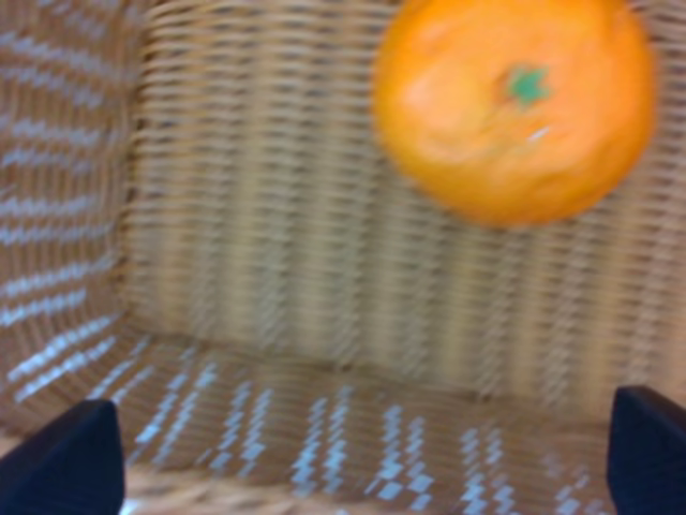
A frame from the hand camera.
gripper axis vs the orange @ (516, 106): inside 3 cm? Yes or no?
no
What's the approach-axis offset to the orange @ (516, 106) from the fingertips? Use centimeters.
5.5
